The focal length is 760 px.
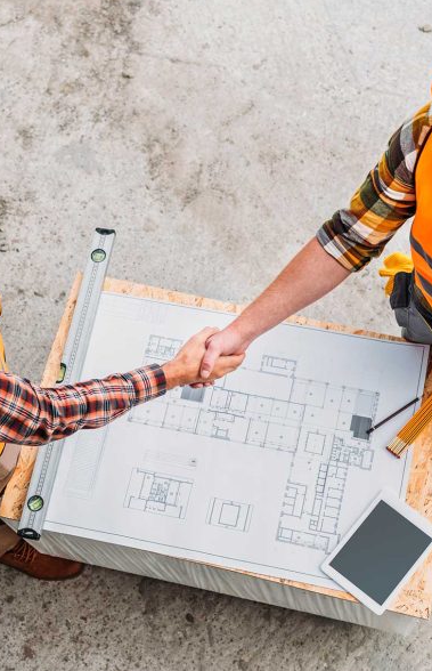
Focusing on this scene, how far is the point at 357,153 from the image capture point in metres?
3.42

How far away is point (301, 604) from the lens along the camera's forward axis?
2.31 metres

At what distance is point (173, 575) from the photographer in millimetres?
2369

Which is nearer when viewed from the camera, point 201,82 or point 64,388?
point 64,388

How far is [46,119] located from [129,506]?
2.04 meters

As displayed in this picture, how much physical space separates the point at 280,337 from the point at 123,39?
6.61 ft

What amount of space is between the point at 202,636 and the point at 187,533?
33.1 inches

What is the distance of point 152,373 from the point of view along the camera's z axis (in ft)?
6.37

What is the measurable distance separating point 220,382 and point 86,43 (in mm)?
2097

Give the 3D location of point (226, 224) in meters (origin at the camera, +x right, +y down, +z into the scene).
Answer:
(0.04, -0.48, 3.31)

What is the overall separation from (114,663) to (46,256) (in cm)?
165

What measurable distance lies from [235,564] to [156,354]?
654mm

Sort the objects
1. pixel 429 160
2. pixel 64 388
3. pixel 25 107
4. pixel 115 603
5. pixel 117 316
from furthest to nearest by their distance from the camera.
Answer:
pixel 25 107
pixel 115 603
pixel 117 316
pixel 64 388
pixel 429 160

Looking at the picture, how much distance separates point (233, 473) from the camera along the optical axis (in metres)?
2.17

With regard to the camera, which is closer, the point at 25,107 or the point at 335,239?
the point at 335,239

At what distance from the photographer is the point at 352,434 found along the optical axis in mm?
2167

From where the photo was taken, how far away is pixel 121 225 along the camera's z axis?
10.9ft

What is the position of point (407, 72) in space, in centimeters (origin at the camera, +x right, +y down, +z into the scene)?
(89, -122, 355)

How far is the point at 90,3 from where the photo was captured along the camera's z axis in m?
3.66

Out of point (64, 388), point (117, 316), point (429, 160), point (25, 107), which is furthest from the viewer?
point (25, 107)

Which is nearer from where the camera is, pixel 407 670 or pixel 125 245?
pixel 407 670

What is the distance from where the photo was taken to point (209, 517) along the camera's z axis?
6.98 feet

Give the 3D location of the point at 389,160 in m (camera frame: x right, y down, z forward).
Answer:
(0.38, -0.39, 1.69)
